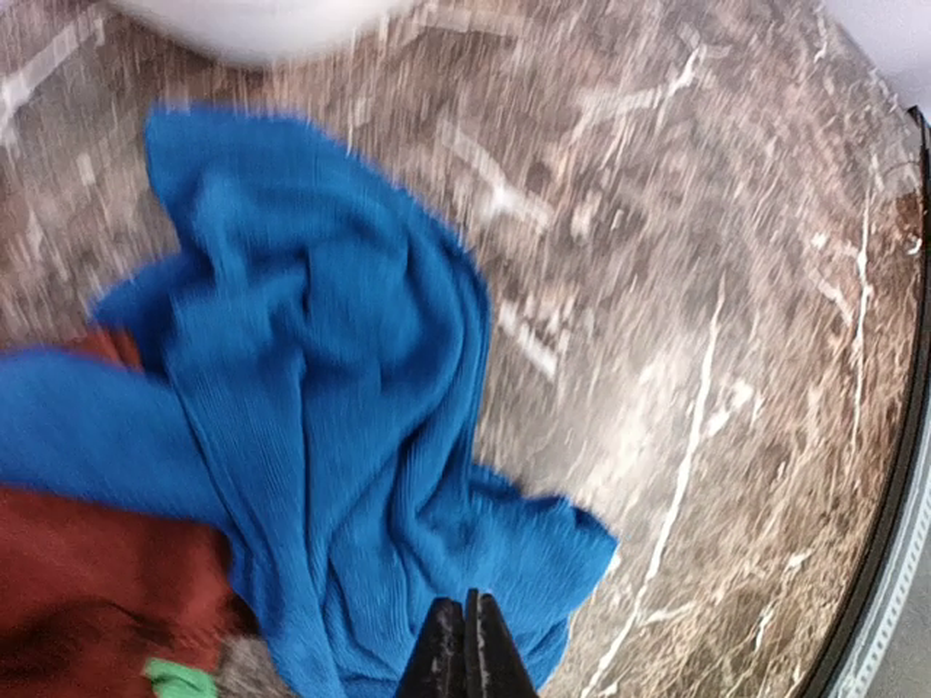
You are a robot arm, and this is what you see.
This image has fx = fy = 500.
**Question:** So in this frame, is the blue towel @ (x=312, y=330) off to the right or the left of the gripper?
(1) right
(2) left
**Answer:** (2) left

**Question:** Hey, the place where the rust-brown towel @ (x=108, y=589) is: how would the green towel @ (x=172, y=679) have to move to get there, in the camera's left/right, up/down and forward/back?
(1) 0.1 cm to the left, 5.0 cm down, 2.2 cm back
(2) 0.1 cm to the left, 5.0 cm up, 2.2 cm back
**Answer:** (2) 0.1 cm to the left, 5.0 cm up, 2.2 cm back

**Question:** If someone dragged the rust-brown towel @ (x=108, y=589) to the blue towel @ (x=312, y=330), would that drag bring the object closer to the camera or farther from it?
(1) farther
(2) closer
**Answer:** (1) farther

**Question:** Relative to where the green towel @ (x=172, y=679) is in the frame, is the blue towel @ (x=312, y=330) up or down?
(1) up
(2) down
**Answer:** (1) up

